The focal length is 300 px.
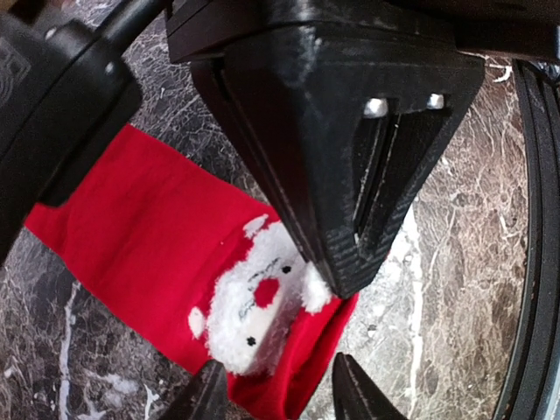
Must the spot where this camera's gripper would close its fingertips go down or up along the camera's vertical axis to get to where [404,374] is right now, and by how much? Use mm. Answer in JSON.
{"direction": "down", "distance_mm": 27}

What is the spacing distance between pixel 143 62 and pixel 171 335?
16.7cm

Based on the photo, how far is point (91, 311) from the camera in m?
0.119

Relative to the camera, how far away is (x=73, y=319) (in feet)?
0.382

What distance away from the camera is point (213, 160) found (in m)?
0.149

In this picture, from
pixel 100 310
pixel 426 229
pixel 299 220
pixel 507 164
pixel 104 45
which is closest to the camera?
pixel 104 45

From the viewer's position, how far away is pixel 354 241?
0.238ft

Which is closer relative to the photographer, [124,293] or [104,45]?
[104,45]

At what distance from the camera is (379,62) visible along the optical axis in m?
0.041

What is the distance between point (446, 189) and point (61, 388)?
0.765 feet

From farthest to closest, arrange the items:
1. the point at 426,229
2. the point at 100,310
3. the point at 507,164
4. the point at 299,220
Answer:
the point at 507,164
the point at 426,229
the point at 100,310
the point at 299,220

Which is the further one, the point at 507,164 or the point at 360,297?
the point at 507,164

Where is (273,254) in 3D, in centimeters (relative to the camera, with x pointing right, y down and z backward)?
(0.0, 1.6, -11.4)

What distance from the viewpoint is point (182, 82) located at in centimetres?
16.6

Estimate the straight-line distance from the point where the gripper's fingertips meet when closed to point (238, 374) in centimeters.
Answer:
1.9

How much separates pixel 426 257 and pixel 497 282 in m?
0.055

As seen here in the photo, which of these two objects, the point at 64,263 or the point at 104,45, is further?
the point at 64,263

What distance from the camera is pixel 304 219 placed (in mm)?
63

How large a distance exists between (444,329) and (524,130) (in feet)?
0.605

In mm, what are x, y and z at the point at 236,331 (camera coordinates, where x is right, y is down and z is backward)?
(-13, 44, -104)

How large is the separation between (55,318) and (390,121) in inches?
6.44

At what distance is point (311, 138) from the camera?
44 mm

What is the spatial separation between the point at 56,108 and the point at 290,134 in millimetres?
32

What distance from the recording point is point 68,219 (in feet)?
0.417

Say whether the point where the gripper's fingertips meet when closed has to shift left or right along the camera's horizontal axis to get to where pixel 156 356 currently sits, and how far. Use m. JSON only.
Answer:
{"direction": "left", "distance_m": 0.054}

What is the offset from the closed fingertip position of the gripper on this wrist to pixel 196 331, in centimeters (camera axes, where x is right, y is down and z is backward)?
(-3.3, -0.4, -2.1)

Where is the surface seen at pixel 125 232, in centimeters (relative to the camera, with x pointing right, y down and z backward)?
(-6.8, 1.0, -12.7)
